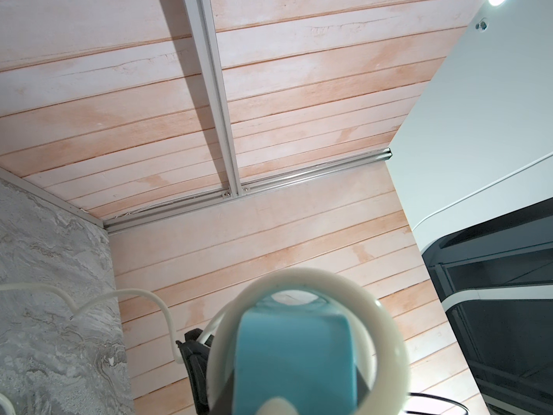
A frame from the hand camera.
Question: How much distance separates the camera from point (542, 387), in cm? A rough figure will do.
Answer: 190 centimetres.

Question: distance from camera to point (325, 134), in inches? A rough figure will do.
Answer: 29 inches.

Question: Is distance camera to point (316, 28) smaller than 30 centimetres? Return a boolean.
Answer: False

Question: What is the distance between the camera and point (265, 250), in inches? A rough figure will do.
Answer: 32 inches.

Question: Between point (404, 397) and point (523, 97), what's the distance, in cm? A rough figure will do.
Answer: 182 centimetres.

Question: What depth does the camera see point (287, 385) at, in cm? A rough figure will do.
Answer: 7 centimetres.

